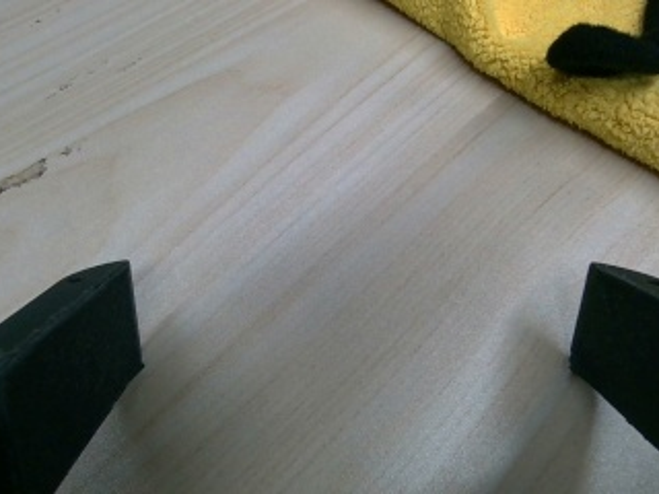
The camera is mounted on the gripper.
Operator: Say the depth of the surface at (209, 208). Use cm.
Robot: It's roughly 11.1 cm from the lens.
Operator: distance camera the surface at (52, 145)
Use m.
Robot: I'd say 0.119 m.
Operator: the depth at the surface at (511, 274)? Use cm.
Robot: I'd say 10.6 cm.
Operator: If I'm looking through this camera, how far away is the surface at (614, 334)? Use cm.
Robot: Roughly 7.7 cm from the viewpoint.
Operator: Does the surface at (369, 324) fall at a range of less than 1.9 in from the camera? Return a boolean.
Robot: false
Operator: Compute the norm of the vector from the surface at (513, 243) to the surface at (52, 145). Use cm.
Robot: Just about 12.4 cm.
